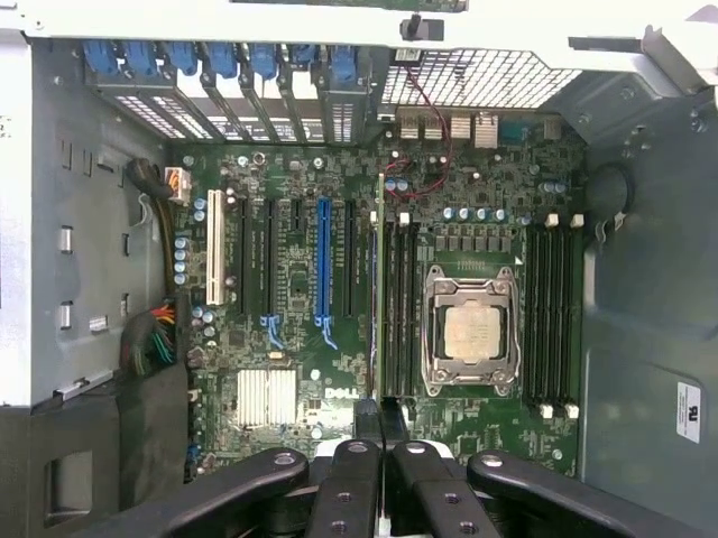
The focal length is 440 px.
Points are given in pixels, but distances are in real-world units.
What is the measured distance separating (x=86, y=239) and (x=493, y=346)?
0.932 feet

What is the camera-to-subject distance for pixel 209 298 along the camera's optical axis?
1.079 ft

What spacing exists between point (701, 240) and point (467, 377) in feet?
0.589

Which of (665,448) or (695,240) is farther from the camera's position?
(665,448)

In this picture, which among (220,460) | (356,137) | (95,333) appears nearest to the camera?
(95,333)

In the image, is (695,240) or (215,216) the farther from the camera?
(215,216)

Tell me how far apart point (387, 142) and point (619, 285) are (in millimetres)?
199

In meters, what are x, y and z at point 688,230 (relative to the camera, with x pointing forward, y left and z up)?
(0.239, -0.181, 0.024)

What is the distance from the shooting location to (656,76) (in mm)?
215

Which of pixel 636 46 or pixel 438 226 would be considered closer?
pixel 636 46

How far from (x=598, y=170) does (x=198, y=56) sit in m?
0.284

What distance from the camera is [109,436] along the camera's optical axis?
0.727ft

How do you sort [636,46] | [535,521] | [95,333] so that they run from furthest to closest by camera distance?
1. [95,333]
2. [636,46]
3. [535,521]

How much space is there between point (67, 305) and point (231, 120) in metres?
0.150

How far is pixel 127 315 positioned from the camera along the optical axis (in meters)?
0.284

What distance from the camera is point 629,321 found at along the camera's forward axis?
0.297 m

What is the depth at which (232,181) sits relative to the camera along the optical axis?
13.44 inches

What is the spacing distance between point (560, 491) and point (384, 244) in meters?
0.264

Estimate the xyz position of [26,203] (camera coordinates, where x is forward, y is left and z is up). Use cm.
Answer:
(19.5, 14.8, 3.2)

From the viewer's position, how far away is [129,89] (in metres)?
0.236

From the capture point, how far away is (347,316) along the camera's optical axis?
0.339m

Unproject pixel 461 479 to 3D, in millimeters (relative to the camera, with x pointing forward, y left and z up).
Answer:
(96, -23, -45)

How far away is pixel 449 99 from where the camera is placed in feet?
0.971
